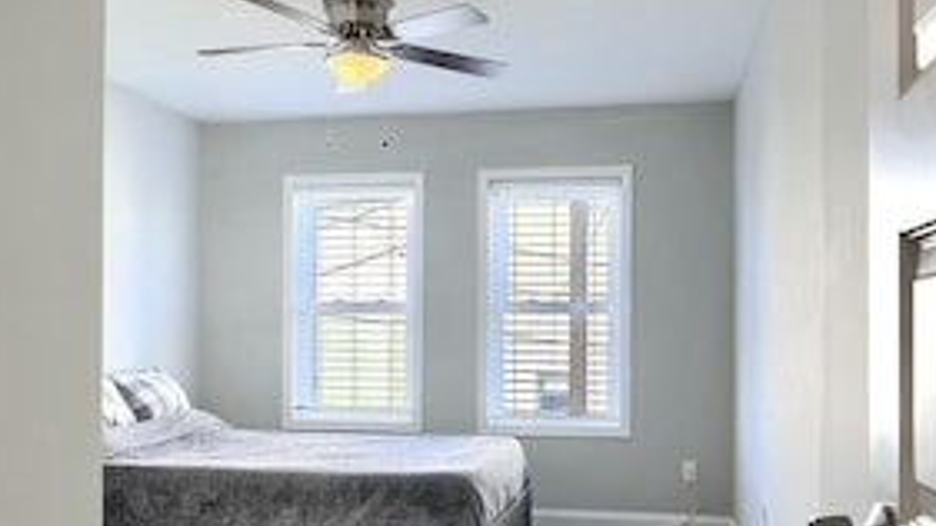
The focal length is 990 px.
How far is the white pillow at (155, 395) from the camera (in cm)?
505.9
